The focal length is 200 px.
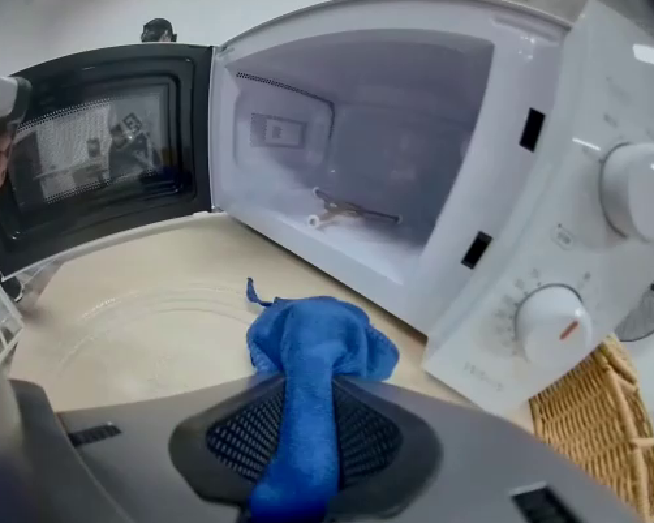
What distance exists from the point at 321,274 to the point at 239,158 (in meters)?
0.215

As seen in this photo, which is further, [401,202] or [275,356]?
[401,202]

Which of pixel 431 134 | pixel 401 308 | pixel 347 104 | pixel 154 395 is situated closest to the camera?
pixel 154 395

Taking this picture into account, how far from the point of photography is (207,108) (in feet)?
0.646

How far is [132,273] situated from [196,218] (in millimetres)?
134

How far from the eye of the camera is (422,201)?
0.312 meters

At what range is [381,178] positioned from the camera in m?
0.353

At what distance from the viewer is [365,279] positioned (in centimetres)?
17.5

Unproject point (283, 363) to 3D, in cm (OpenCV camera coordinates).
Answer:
(-2.3, 5.5, 9.7)

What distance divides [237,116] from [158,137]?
0.366ft

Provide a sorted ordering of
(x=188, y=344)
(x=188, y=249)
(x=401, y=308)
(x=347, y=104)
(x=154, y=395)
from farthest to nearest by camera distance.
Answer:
(x=347, y=104) → (x=188, y=249) → (x=401, y=308) → (x=188, y=344) → (x=154, y=395)

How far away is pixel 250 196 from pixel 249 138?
0.096 meters

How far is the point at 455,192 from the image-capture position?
11.2 cm

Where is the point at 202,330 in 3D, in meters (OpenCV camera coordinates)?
(-0.097, 0.053, 0.130)

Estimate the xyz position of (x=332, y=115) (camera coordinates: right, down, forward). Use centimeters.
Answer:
(1.8, -30.7, 36.9)

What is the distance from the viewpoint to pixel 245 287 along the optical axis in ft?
0.591

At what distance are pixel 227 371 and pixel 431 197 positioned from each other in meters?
0.356

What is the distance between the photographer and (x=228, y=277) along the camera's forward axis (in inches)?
7.35

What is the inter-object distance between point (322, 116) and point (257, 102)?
155mm

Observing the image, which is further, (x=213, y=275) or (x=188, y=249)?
(x=188, y=249)

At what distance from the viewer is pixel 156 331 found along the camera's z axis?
0.116 metres

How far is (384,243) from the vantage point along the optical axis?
0.763 ft

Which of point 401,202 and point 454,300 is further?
point 401,202
